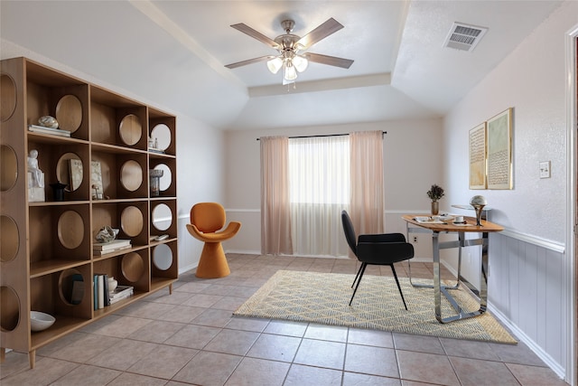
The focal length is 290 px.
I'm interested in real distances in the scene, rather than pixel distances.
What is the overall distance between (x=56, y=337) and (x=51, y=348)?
0.25 metres

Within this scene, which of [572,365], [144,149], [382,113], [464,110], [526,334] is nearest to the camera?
[572,365]

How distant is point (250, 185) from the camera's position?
17.1 feet

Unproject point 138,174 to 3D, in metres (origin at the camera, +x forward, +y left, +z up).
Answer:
(3.01, 1.58, 0.19)

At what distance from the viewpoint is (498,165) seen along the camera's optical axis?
251 cm

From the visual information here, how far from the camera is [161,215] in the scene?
3.54 m

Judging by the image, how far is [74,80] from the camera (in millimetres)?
2152

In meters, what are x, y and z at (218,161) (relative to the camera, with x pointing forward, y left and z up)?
(4.98, 1.24, 0.55)

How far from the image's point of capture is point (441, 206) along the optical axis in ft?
14.3

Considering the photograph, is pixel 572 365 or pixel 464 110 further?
pixel 464 110

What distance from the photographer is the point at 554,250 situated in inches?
70.3

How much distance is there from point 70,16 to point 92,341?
240 centimetres

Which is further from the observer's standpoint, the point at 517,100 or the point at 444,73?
the point at 444,73

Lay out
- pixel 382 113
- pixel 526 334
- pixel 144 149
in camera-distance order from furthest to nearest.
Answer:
pixel 382 113 → pixel 144 149 → pixel 526 334

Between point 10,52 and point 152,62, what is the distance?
106 centimetres

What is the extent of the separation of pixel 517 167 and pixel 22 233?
3.50 metres

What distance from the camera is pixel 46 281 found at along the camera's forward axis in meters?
2.22

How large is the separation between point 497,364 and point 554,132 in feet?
4.96

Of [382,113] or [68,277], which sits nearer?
[68,277]

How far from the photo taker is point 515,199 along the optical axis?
7.38 feet

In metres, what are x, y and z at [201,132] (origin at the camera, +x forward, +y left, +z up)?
(4.50, 1.38, 0.95)

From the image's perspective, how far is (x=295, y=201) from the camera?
4961 mm

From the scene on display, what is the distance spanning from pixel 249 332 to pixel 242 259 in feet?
8.04
